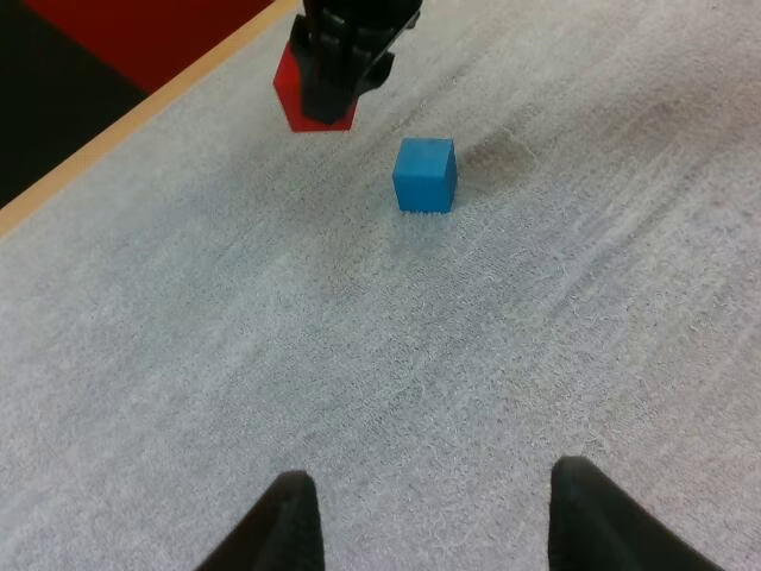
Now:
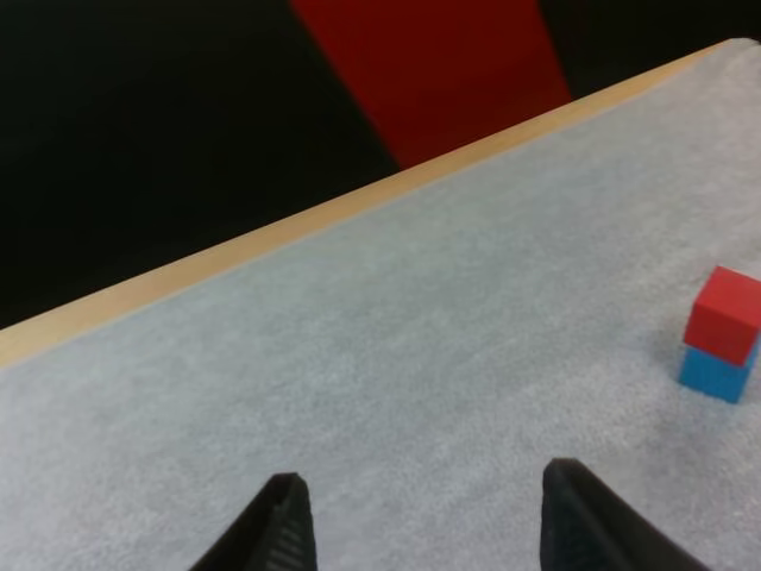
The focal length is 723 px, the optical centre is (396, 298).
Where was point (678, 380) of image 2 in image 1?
[401, 209]
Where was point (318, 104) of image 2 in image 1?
[57, 73]
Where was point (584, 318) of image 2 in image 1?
[318, 184]
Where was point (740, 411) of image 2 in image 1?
[452, 216]
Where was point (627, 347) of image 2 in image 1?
[357, 197]
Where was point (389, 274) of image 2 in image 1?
[139, 203]
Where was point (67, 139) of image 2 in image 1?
out of view
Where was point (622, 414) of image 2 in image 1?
[360, 252]
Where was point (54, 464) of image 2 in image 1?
out of view
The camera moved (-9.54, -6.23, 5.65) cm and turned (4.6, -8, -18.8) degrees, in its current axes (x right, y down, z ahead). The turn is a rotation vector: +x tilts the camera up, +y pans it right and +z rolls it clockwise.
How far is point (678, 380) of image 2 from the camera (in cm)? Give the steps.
In image 1: (401, 209)
Lens distortion: small
Without the rotation = (401, 209) rotated by (-4.6, 8, 18.8) degrees = (520, 289)
Shift in x = 520 - 678 = -158 px
Pixels from centre = 520 - 396 = 124 px
Depth = (focal length * move right - pixels from centre * move ahead) / shift = (723 * (-9.54) - 124 * 5.65) / (-158) = (-6897.42 - 700.6) / (-158) = -7598.02 / (-158) = 48.1 cm
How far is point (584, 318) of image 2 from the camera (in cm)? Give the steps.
In image 1: (318, 184)
Lens distortion: small
Without the rotation = (318, 184) rotated by (-4.6, 8, 18.8) degrees = (449, 240)
Shift in x = 449 - 584 = -135 px
Pixels from centre = 449 - 396 = 53 px
Depth = (focal length * move right - pixels from centre * move ahead) / shift = (723 * (-9.54) - 53 * 5.65) / (-135) = (-6897.42 - 299.45) / (-135) = -7196.87 / (-135) = 53.3 cm
